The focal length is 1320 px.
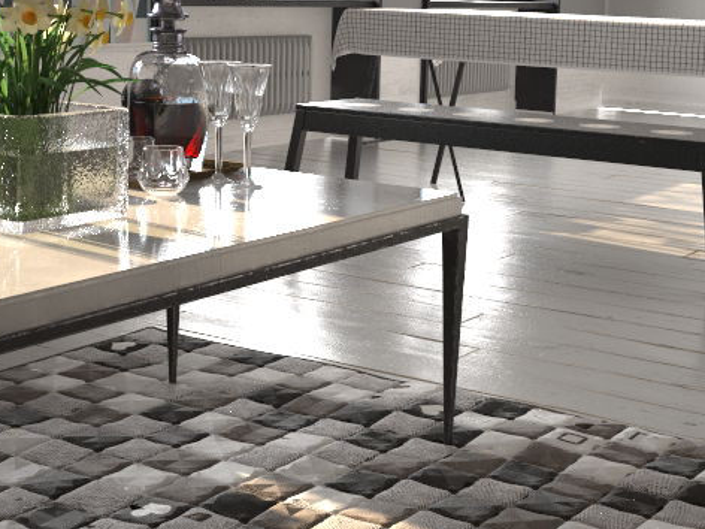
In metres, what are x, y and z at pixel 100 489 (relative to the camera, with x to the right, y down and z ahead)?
(-0.43, 0.38, 2.32)

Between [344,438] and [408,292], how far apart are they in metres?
1.34

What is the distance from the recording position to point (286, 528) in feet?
7.08

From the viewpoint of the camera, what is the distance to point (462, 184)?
5952 mm

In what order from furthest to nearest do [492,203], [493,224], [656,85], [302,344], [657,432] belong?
[656,85] > [492,203] > [493,224] > [302,344] > [657,432]

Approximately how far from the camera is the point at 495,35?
4.80m

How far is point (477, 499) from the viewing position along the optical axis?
2.28m

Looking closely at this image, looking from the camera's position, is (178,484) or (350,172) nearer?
(178,484)

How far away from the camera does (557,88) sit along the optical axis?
9.42 metres

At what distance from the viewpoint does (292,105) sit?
7168 mm

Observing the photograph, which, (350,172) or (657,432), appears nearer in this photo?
(657,432)

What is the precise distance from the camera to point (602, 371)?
10.2 ft

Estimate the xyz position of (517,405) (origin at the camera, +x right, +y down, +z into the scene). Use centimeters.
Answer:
(35, 29, 277)

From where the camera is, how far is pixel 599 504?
7.42ft

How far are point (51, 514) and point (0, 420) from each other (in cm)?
49

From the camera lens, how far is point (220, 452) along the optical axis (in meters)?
2.51

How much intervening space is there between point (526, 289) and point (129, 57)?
2.61 meters

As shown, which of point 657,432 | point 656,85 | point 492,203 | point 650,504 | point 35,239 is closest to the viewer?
point 35,239

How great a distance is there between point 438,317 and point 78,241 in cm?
178

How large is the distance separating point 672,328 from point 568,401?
2.48 feet

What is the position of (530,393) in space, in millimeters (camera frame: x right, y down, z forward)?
(395, 285, 2923)

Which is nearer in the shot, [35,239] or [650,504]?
[35,239]

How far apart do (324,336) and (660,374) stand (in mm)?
847
